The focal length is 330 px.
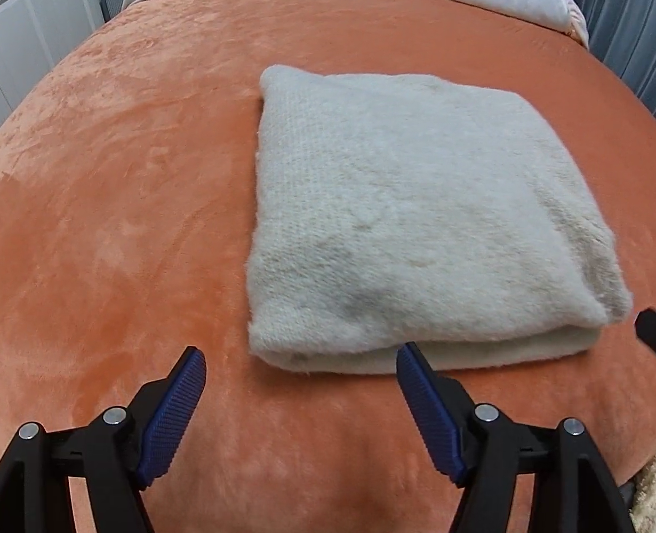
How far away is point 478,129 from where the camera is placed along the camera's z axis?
0.211m

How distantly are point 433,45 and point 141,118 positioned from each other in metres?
0.463

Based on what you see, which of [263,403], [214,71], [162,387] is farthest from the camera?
[214,71]

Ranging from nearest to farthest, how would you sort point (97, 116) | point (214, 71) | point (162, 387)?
point (162, 387) < point (97, 116) < point (214, 71)

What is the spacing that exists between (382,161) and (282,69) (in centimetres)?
16.8

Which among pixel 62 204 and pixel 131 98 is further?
pixel 131 98

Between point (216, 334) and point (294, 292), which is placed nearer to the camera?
point (294, 292)

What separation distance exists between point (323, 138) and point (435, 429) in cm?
15.3

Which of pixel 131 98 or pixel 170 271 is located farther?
pixel 131 98

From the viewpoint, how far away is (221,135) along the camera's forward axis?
272 millimetres

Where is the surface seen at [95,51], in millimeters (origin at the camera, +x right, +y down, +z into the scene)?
(-422, -404, 398)

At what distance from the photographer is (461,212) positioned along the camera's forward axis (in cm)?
15.9

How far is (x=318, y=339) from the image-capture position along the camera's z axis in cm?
13.6

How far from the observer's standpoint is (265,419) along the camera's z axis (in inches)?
6.26

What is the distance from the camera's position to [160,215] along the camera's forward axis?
221 millimetres

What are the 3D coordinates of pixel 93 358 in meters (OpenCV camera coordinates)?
(-0.144, 0.058, 0.160)

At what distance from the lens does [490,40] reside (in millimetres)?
527

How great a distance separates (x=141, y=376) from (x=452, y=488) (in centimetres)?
19.0

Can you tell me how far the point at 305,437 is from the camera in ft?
0.512

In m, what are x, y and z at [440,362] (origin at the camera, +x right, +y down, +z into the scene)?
(0.062, 0.053, 0.169)

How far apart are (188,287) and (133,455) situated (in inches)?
5.70

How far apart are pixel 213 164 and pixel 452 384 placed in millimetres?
241

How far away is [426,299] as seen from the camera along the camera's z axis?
0.141 metres
